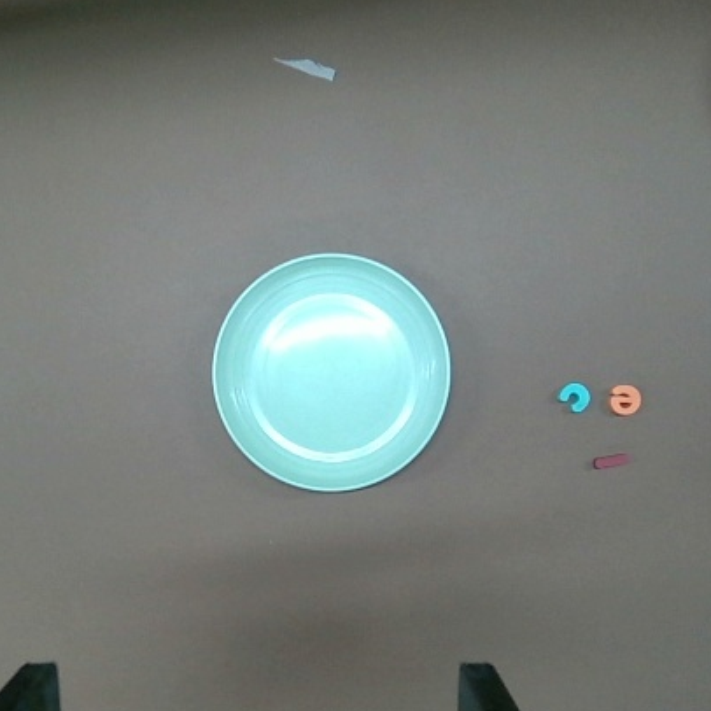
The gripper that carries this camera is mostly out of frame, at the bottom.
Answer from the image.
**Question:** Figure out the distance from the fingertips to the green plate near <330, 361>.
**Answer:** 43.2 cm

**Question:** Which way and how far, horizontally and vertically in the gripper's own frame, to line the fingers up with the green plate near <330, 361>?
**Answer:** right by 3.3 cm, up by 7.6 cm

